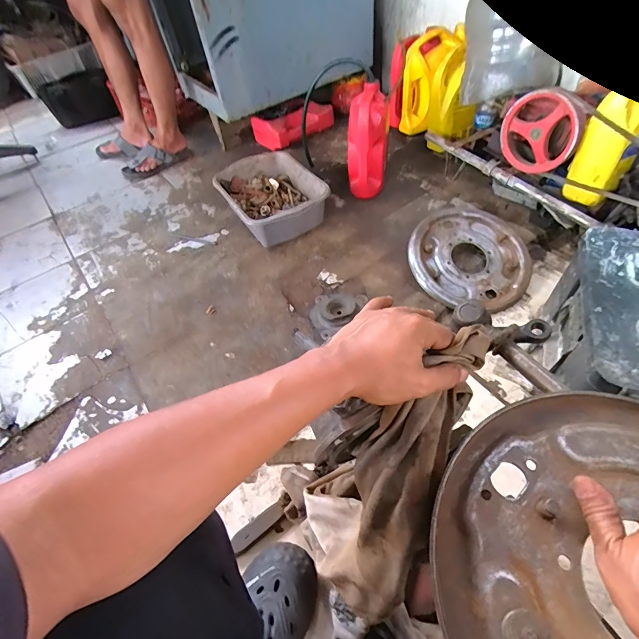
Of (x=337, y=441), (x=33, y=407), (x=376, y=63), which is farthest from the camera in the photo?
(x=376, y=63)

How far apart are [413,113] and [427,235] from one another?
0.534 metres

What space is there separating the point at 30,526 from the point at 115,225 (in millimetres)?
1110

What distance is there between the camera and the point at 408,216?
42.34 inches

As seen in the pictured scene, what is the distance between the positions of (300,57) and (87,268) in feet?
2.845

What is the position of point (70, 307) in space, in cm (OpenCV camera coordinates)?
(-63.7, -3.1, 94.5)

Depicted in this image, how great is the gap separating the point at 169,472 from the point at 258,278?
31.82 inches

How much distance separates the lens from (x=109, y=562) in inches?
8.26

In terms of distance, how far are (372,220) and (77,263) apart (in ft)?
2.779

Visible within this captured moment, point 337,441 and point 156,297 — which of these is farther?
point 156,297

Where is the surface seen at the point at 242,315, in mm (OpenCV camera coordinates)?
(-183, -9, 883)

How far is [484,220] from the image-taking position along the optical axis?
0.937 metres

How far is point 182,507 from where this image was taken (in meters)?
0.231

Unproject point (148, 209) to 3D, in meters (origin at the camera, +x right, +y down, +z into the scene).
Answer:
(-0.538, -0.346, 1.163)

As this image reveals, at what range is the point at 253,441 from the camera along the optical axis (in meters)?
0.263

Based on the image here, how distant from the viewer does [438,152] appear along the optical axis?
3.988 ft

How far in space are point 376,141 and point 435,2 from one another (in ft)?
1.644

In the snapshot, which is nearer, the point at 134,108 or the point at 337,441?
the point at 337,441

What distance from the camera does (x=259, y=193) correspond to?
107.2cm

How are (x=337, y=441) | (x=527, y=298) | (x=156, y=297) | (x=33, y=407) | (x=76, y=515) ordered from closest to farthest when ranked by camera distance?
(x=76, y=515)
(x=337, y=441)
(x=33, y=407)
(x=527, y=298)
(x=156, y=297)

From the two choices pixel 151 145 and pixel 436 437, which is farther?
pixel 151 145

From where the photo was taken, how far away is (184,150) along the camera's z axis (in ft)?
4.313

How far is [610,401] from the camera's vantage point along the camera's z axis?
0.358 m
